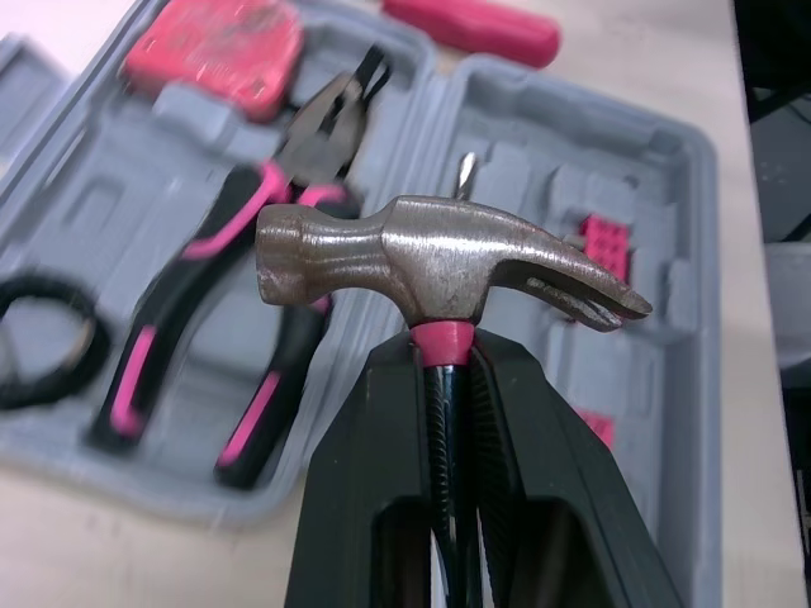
To nest the black tape roll at pixel [83, 364] onto the pink bit strip at pixel [444, 341], which horizontal direction must the black tape roll at pixel [83, 364] move as the camera sees it: right or left?
1) left
2) right
2
To shrink the gap between the pink bit strip at pixel [444, 341] and the black tape roll at pixel [83, 364], which way in the picture should the pink bit strip at pixel [444, 341] be slid, left or right?
1) left
2) right
1
Suppose the pink bit strip at pixel [444, 341] and the black tape roll at pixel [83, 364] traded spots. Would the pink bit strip at pixel [444, 341] then be nearer the camera than the black tape roll at pixel [83, 364]?
1) no
2) yes
1
